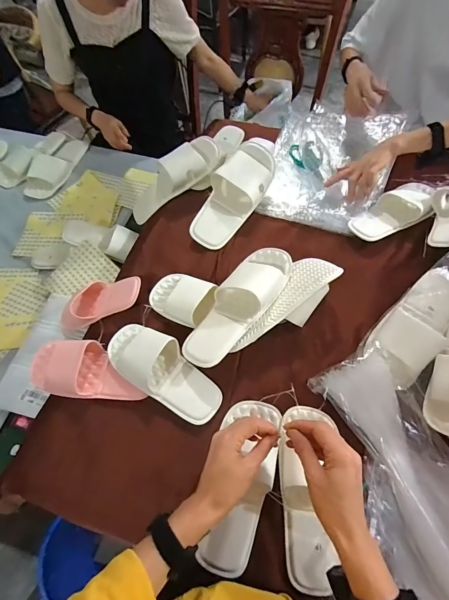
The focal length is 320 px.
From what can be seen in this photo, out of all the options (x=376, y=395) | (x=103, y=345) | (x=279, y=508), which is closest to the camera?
(x=279, y=508)

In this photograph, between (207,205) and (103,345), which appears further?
(207,205)

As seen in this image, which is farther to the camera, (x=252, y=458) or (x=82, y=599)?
(x=252, y=458)

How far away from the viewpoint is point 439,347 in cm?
54.1

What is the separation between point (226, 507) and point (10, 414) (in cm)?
53.0

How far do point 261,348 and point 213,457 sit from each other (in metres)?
0.249

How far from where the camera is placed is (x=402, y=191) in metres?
0.723

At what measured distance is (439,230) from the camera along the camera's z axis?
2.069 feet

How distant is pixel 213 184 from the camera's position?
29.13 inches

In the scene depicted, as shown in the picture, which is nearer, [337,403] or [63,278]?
[337,403]

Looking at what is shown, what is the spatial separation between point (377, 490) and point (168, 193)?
2.390ft

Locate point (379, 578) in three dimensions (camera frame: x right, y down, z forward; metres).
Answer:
(0.147, 0.264, 0.302)

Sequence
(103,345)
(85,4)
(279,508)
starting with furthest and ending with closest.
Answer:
(85,4) > (103,345) > (279,508)

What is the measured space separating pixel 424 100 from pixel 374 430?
837mm

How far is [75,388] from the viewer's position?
55.2 centimetres

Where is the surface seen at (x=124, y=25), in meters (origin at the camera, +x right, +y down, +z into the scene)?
(-0.283, -0.778, 0.905)

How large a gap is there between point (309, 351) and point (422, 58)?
77.5cm

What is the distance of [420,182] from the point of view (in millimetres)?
754

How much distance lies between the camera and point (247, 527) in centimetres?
46.1

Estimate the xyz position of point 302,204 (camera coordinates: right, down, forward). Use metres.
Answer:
(0.182, -0.223, 0.743)

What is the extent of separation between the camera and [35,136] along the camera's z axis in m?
1.568

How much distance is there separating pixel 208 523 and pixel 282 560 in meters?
0.175

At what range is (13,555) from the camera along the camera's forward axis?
3.371ft
